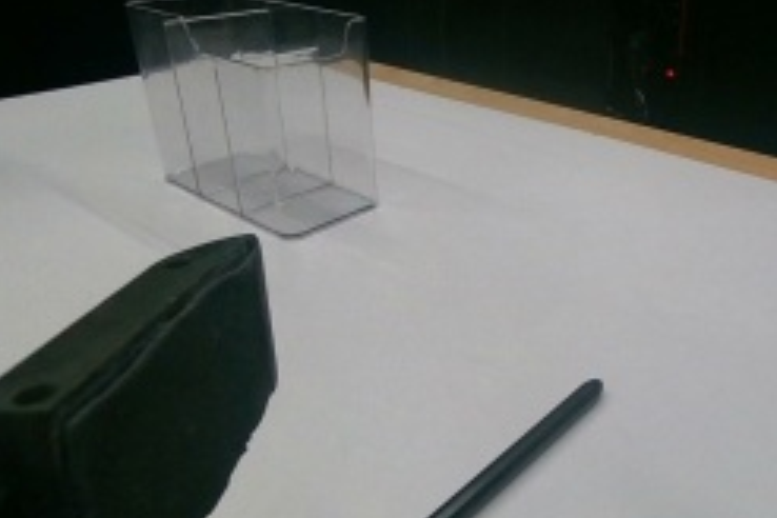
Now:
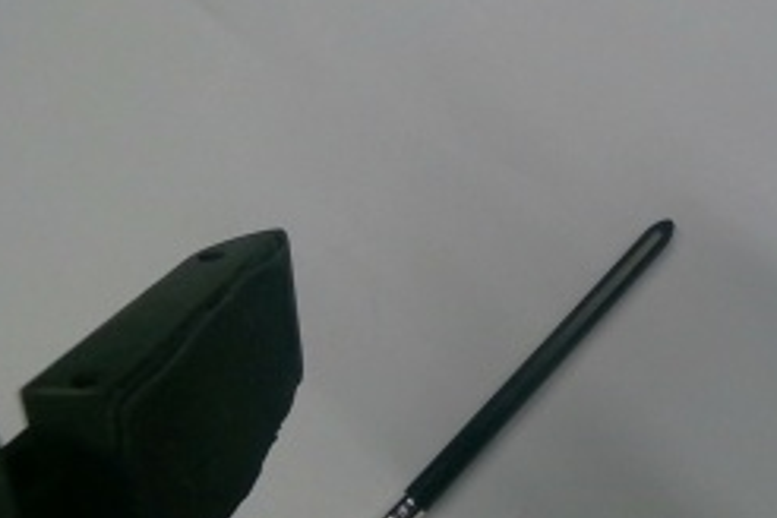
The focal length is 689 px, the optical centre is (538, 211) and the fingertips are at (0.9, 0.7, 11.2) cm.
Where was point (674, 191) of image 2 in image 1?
[599, 368]
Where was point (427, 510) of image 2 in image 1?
out of view
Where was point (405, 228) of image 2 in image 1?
[375, 397]
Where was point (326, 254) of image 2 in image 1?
[304, 414]
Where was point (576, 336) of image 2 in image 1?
[524, 456]
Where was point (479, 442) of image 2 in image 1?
out of view
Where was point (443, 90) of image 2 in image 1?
[414, 319]
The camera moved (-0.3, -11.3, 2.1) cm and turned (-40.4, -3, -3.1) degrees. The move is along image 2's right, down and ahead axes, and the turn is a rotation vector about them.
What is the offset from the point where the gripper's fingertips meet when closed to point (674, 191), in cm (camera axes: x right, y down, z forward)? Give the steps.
Match in image 1: (599, 368)
Lens distortion: small
With the camera's turn undone = (599, 368) rotated by (40.4, 3, 3.1) degrees = (650, -144)
Disparity in y = -144 - 191 = -335 px
Pixels from centre = -144 - 211 = -355 px
Depth = (focal length * move down - pixels from centre * move ahead) / disparity = (689 * (-11.3) - (-355) * 2.1) / (-335) = (-7785.7 - (-745.5)) / (-335) = -7040.2 / (-335) = 21.0 cm
Right of the camera = (x - centre x) * depth / focal length = (674 - 538) * 21.0 / 689 = 4.1 cm
Down from the camera = (y - centre y) * depth / focal length = (191 - 211) * 21.0 / 689 = -0.6 cm
From the fingertips = (right, down, depth) - fingertips = (4.1, -0.6, 21.0) - (0.9, 0.7, 11.2) = (3.2, -1.3, 9.8) cm
If I closed now, would that point be between the fingertips? no
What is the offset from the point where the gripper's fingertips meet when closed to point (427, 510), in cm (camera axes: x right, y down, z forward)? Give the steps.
Match in image 1: out of view, so can't triangulate
Depth by eye: about 17.0 cm
Right of the camera = (x - centre x) * depth / focal length = (427 - 538) * 17.0 / 689 = -2.7 cm
Down from the camera = (y - centre y) * depth / focal length = (510 - 211) * 17.0 / 689 = 7.4 cm
From the fingertips = (right, down, depth) - fingertips = (-2.7, 7.4, 17.0) - (0.9, 0.7, 11.2) = (-3.6, 6.7, 5.8) cm
If I closed now, would that point be between the fingertips? no
